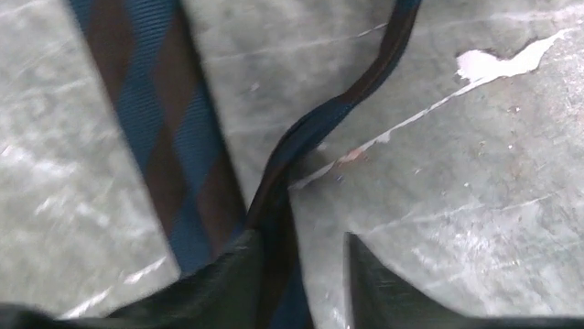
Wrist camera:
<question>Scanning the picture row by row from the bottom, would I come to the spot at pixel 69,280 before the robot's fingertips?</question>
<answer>Yes.</answer>
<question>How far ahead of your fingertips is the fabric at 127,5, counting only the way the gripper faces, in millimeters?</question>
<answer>Something like 75 millimeters.</answer>
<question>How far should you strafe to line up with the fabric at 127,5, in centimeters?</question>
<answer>Just about 7.1 centimeters left.</answer>
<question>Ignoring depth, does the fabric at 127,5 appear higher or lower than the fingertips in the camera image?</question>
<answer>In the camera image, the fabric at 127,5 appears higher than the fingertips.</answer>
